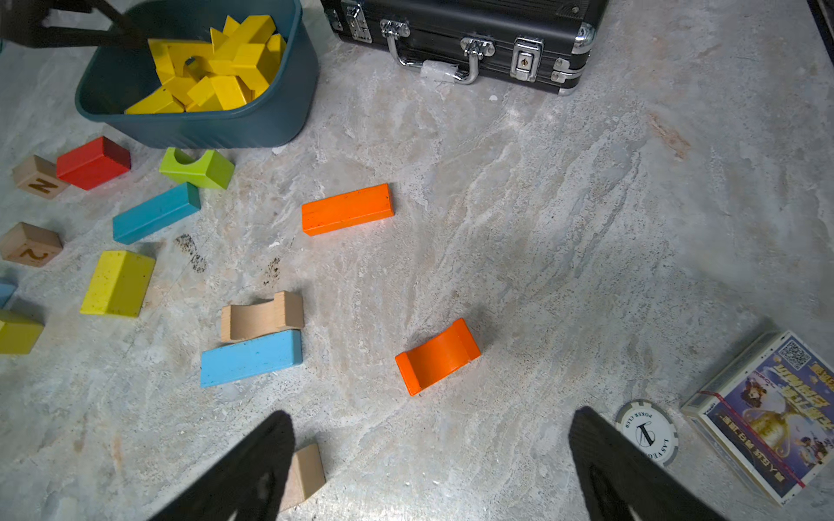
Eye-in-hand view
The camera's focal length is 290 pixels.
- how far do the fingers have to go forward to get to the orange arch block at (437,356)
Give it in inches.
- 4.7 inches ahead.
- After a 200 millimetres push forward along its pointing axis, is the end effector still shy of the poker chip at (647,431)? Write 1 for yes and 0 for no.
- 0
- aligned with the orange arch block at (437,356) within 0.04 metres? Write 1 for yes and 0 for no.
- 0
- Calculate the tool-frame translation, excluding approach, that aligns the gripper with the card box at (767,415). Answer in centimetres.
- Go 23.4 centimetres right and 9.0 centimetres down.
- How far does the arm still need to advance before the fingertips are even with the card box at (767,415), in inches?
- 2.8 inches ahead.
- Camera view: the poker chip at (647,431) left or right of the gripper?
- Right!
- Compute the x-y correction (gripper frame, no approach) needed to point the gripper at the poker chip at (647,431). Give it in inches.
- Shift 6.5 inches right and 4.5 inches down.
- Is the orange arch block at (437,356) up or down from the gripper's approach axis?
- It's down.
